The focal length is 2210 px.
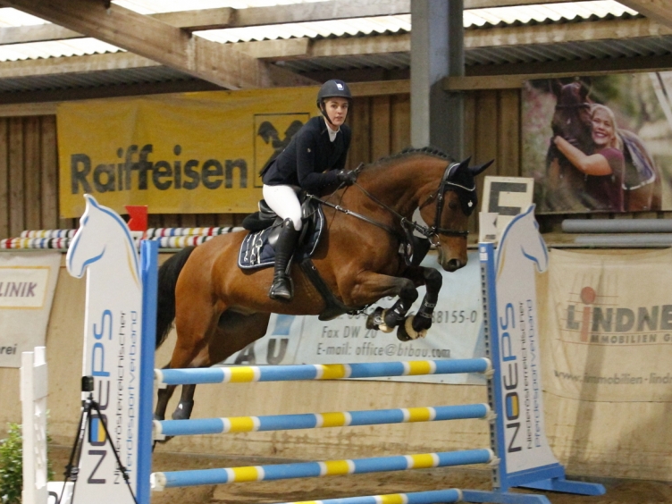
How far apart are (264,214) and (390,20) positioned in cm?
1063

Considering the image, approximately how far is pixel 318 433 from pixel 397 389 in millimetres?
698

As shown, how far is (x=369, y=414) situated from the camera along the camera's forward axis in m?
10.9

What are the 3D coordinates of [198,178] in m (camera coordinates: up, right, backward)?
(0.66, -1.23, -19.85)

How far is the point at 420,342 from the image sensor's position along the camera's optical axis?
14892 millimetres

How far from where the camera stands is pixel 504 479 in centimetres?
1176

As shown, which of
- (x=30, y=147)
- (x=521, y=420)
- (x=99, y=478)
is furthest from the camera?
(x=30, y=147)

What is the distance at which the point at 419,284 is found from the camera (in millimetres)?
11615

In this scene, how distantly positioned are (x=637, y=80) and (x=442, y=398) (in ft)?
10.6

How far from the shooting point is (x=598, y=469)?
13.2 meters

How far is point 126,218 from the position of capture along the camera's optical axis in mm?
20823

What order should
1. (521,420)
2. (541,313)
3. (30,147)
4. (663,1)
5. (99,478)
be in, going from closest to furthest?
(99,478)
(521,420)
(541,313)
(663,1)
(30,147)

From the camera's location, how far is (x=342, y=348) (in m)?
15.4

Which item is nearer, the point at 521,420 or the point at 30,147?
the point at 521,420

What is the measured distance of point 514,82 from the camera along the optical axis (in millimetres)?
17226

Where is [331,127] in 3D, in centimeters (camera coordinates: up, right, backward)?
(64, -3, -1144)

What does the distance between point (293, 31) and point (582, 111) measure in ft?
24.8

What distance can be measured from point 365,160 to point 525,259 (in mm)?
7073

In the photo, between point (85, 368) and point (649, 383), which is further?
point (649, 383)

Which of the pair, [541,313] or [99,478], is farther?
[541,313]

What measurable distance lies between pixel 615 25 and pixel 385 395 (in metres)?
7.47

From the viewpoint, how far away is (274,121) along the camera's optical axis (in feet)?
62.5

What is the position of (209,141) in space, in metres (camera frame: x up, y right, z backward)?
(0.98, -1.12, -19.59)
